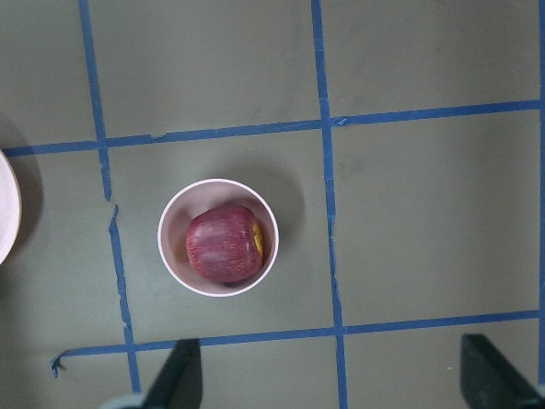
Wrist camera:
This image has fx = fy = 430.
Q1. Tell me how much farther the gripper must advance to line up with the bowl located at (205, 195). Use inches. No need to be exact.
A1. ~12 inches

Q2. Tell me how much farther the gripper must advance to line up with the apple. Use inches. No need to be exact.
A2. ~10 inches

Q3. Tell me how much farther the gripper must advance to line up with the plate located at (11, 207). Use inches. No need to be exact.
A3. ~11 inches

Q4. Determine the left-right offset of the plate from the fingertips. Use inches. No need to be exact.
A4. 12 inches left

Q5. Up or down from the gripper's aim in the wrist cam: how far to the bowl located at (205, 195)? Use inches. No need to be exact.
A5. 1 inch up

